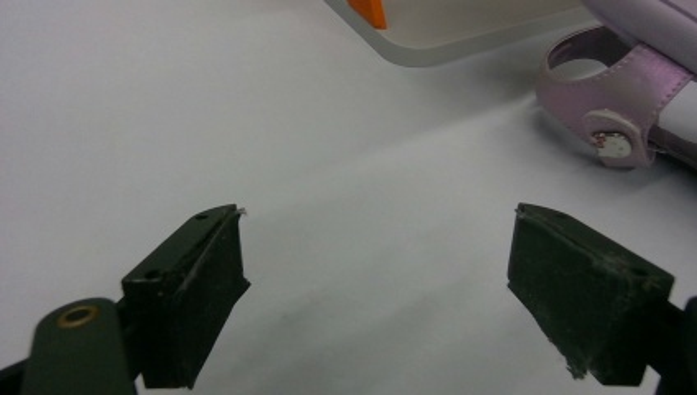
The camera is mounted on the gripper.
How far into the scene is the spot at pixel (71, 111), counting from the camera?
17.9 centimeters
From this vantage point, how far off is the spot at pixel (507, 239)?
14.3 centimeters
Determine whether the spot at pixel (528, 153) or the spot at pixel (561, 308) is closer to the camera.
the spot at pixel (561, 308)
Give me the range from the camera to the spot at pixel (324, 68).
21.1 centimeters
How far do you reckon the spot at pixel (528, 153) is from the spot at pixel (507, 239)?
5.4 centimeters
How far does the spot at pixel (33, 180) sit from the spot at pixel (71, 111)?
4.6 centimeters
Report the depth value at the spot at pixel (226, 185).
15.5 centimeters
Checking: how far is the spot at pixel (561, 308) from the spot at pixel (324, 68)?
17.8 centimeters
